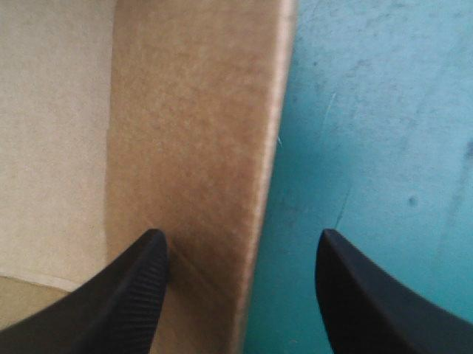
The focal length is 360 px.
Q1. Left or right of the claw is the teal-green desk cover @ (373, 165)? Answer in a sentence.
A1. With respect to the fingers, the teal-green desk cover @ (373, 165) is located on the right.

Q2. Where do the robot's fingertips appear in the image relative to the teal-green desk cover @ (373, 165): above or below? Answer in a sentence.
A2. The robot's fingertips appear below the teal-green desk cover @ (373, 165) in the image.

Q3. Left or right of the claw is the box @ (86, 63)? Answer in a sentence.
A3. With respect to the fingers, the box @ (86, 63) is located on the left.

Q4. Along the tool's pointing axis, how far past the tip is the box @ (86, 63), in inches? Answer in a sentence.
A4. The remaining forward travel before the fingers are even with the box @ (86, 63) is 4.2 in.

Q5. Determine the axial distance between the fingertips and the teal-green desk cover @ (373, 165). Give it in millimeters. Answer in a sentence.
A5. Measured along the approach axis, the fingertips are short of the teal-green desk cover @ (373, 165) by 74 mm.

